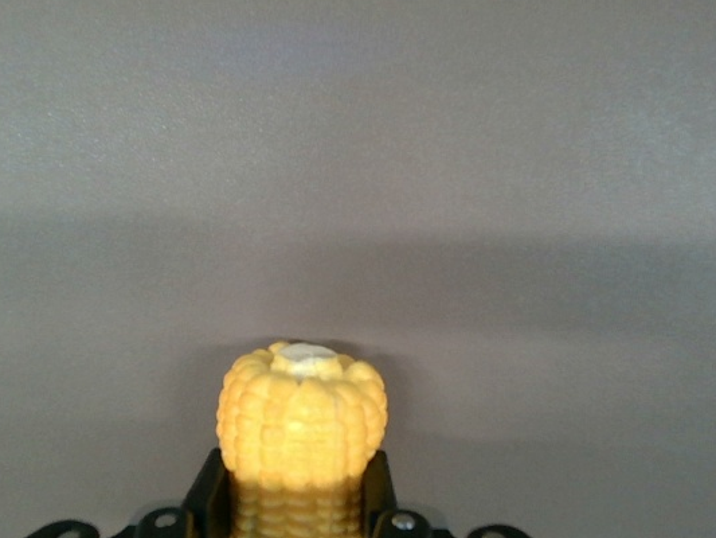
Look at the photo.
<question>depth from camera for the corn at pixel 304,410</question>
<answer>13.4 cm</answer>
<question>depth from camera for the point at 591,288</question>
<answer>16.8 cm</answer>
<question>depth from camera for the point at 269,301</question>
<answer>16.8 cm</answer>
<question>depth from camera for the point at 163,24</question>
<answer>15.7 cm</answer>
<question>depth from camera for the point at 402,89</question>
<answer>16.0 cm</answer>
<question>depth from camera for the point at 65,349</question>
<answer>17.0 cm</answer>
